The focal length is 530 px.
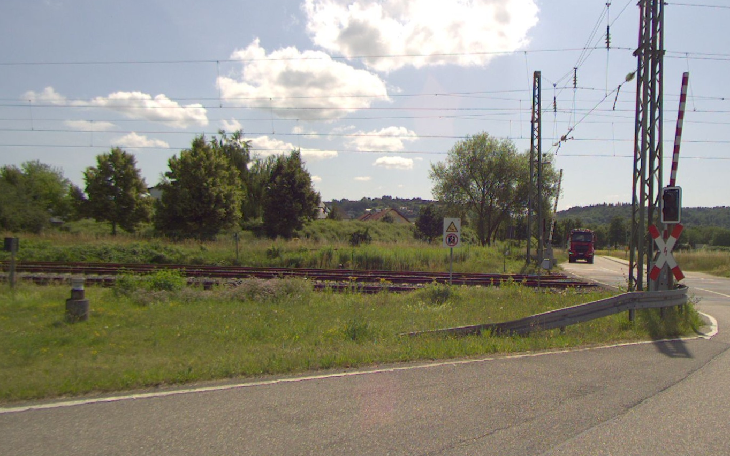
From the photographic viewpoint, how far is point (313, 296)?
14243 mm

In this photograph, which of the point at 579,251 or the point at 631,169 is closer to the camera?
the point at 631,169

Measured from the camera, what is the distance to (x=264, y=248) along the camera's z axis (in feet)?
108

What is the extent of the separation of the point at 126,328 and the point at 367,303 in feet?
17.8

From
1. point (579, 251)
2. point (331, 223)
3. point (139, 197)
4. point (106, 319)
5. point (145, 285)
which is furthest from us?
point (331, 223)

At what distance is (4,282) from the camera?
1635cm

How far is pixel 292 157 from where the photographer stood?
50.8 metres

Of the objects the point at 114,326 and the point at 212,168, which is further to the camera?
the point at 212,168

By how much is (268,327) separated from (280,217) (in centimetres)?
4619

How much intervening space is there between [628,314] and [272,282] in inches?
360

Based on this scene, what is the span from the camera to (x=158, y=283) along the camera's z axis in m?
15.5

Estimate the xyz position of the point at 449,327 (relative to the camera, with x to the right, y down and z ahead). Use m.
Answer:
(1.35, 1.53, 8.26)

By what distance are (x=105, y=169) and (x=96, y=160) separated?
1049 millimetres

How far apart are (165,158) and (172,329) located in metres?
37.0

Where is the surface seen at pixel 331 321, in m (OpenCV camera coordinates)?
(-0.53, 1.47, 8.69)

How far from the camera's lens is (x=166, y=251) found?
32667 millimetres

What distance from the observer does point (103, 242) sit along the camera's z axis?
34035 mm

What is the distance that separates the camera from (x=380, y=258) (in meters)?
30.7

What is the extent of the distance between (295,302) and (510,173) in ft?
140

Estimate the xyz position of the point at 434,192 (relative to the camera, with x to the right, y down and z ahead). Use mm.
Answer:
(7651, -3748, 57054)

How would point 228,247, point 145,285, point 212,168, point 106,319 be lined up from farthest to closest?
1. point 212,168
2. point 228,247
3. point 145,285
4. point 106,319

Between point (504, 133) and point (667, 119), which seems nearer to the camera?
point (667, 119)

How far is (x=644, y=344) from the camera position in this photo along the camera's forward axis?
7520 millimetres
